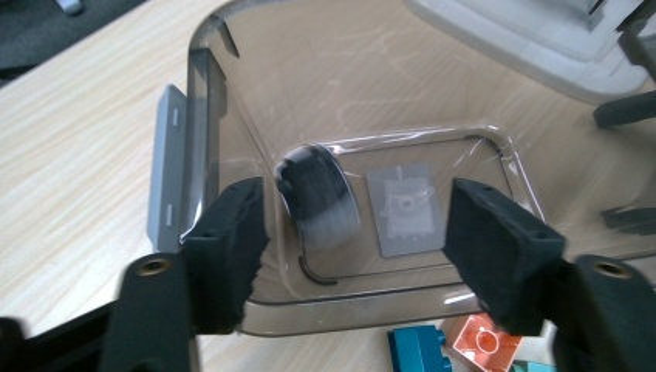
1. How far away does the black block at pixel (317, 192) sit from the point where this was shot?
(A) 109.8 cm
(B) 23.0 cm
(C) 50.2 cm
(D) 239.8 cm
(B) 23.0 cm
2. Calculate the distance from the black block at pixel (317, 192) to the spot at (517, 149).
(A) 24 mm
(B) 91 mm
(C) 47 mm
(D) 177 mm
(D) 177 mm
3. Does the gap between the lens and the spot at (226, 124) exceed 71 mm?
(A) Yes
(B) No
(A) Yes
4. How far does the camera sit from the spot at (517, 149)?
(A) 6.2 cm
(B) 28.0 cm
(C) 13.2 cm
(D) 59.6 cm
(B) 28.0 cm
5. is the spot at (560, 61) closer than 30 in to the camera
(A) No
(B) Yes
(B) Yes
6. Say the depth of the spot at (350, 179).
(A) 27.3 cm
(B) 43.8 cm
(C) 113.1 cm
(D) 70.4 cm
(A) 27.3 cm
